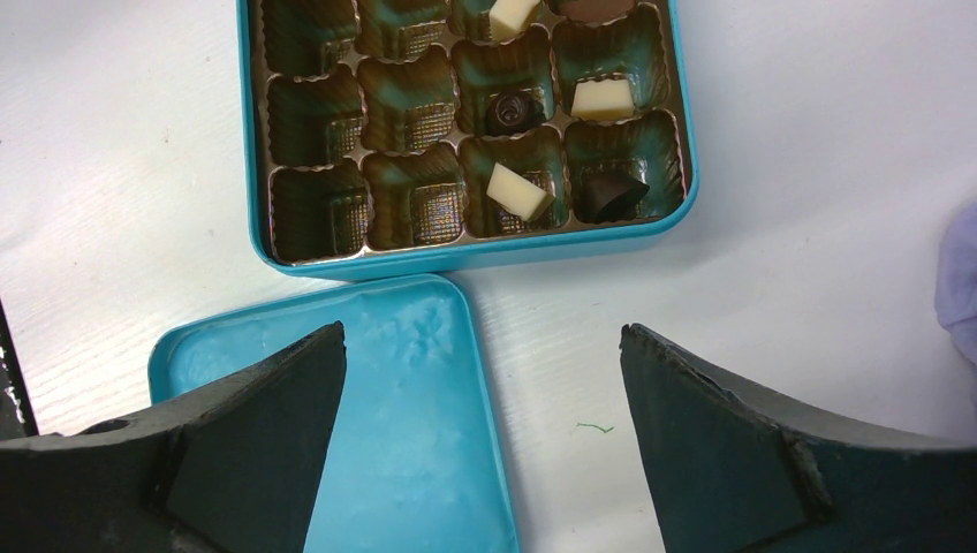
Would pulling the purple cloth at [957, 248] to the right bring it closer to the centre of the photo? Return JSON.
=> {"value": "no"}
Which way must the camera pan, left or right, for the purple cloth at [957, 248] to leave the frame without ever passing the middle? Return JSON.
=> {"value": "left"}
